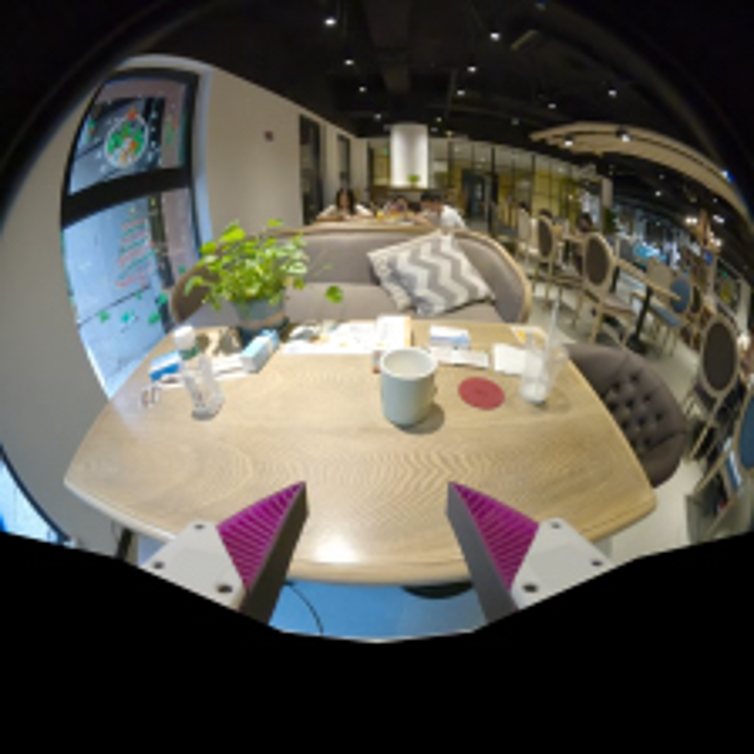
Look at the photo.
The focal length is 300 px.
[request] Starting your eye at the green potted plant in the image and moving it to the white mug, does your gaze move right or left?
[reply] Right.
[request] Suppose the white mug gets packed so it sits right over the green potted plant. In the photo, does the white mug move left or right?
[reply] Left.
